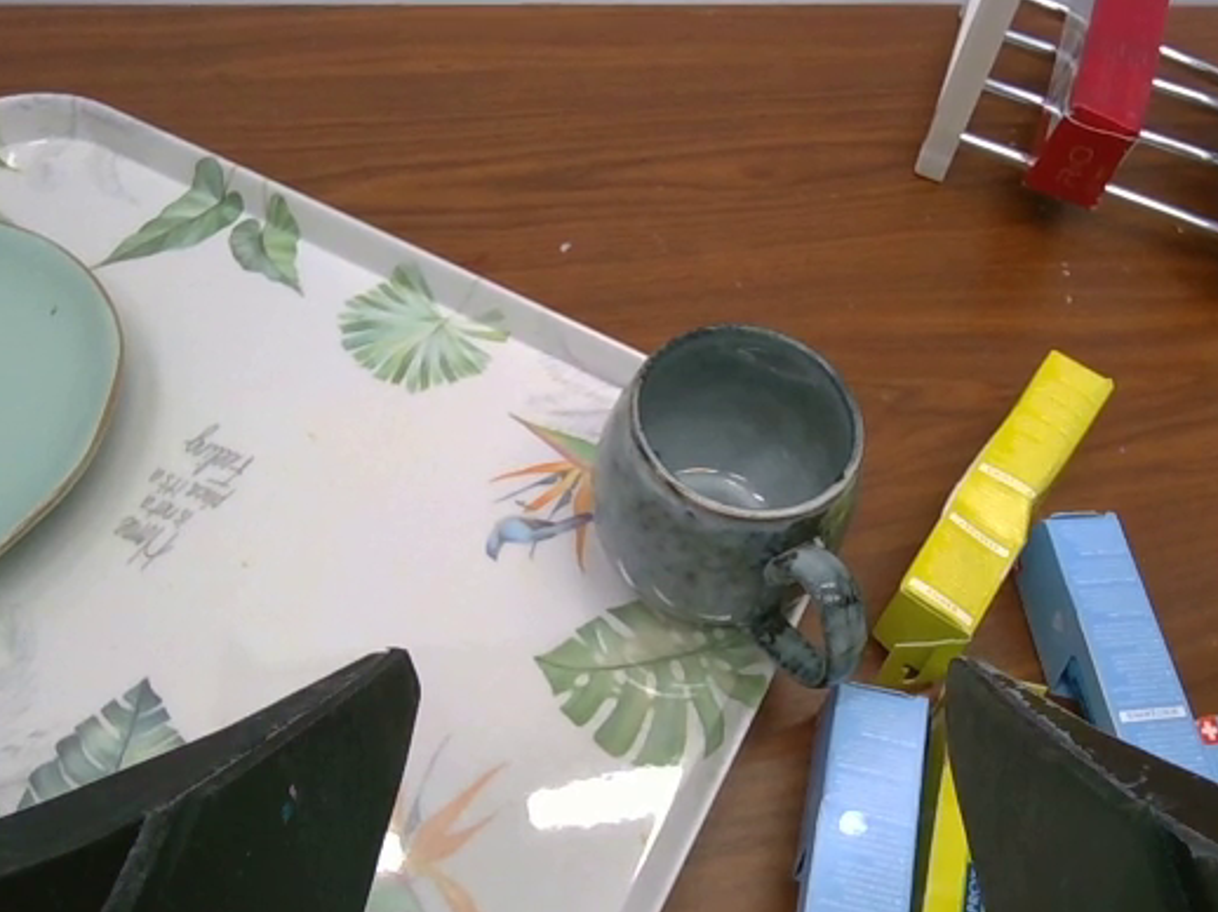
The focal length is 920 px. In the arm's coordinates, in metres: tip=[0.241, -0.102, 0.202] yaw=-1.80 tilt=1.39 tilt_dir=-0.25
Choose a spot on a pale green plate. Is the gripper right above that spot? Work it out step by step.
Pale green plate: pixel (41, 337)
Where the gripper would land: (630, 887)
Offset right in the image ≈ -0.247 m
Offset up in the image ≈ 0.198 m
Image right, in the arm's axes = (cos(yaw), sin(yaw)) = (cos(-1.80), sin(-1.80)) = (-0.227, -0.974)
Image up, in the arm's axes = (-sin(yaw), cos(yaw)) = (0.974, -0.227)
Move = offset right × image right + offset up × image up = -0.247 × (-0.227, -0.974) + 0.198 × (0.974, -0.227) = (0.249, 0.196) m
New position = tip + move = (0.241, -0.102) + (0.249, 0.196) = (0.490, 0.094) m
Length of the move = √(0.249² + 0.196²) = 0.317 m
Lined up (within 0.02 m)? 0.317 ≥ 0.02, so no
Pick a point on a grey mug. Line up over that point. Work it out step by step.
Grey mug: pixel (730, 450)
Where the gripper would land: (630, 887)
Offset right in the image ≈ 0.031 m
Offset up in the image ≈ 0.163 m
Image right, in the arm's axes = (cos(yaw), sin(yaw)) = (cos(-1.80), sin(-1.80)) = (-0.227, -0.974)
Image up, in the arm's axes = (-sin(yaw), cos(yaw)) = (0.974, -0.227)
Move = offset right × image right + offset up × image up = 0.031 × (-0.227, -0.974) + 0.163 × (0.974, -0.227) = (0.152, -0.067) m
New position = tip + move = (0.241, -0.102) + (0.152, -0.067) = (0.393, -0.169) m
Length of the move = √(0.152² + (-0.067)²) = 0.166 m
Already lined up (within 0.02 m)? 0.166 ≥ 0.02, so no
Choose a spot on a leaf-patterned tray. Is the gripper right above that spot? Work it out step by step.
Leaf-patterned tray: pixel (344, 466)
Where the gripper would land: (630, 887)
Offset right in the image ≈ -0.124 m
Offset up in the image ≈ 0.156 m
Image right, in the arm's axes = (cos(yaw), sin(yaw)) = (cos(-1.80), sin(-1.80)) = (-0.227, -0.974)
Image up, in the arm's axes = (-sin(yaw), cos(yaw)) = (0.974, -0.227)
Move = offset right × image right + offset up × image up = -0.124 × (-0.227, -0.974) + 0.156 × (0.974, -0.227) = (0.180, 0.085) m
New position = tip + move = (0.241, -0.102) + (0.180, 0.085) = (0.421, -0.017) m
Length of the move = √(0.180² + 0.085²) = 0.199 m
Lined up (within 0.02 m)? 0.199 ≥ 0.02, so no
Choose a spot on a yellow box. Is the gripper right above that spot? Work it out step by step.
Yellow box: pixel (955, 577)
Where the gripper would land: (630, 887)
Offset right in the image ≈ 0.114 m
Offset up in the image ≈ 0.106 m
Image right, in the arm's axes = (cos(yaw), sin(yaw)) = (cos(-1.80), sin(-1.80)) = (-0.227, -0.974)
Image up, in the arm's axes = (-sin(yaw), cos(yaw)) = (0.974, -0.227)
Move = offset right × image right + offset up × image up = 0.114 × (-0.227, -0.974) + 0.106 × (0.974, -0.227) = (0.077, -0.135) m
New position = tip + move = (0.241, -0.102) + (0.077, -0.135) = (0.318, -0.237) m
Length of the move = √(0.077² + (-0.135)²) = 0.155 m
Lined up (within 0.02 m)? 0.155 ≥ 0.02, so no
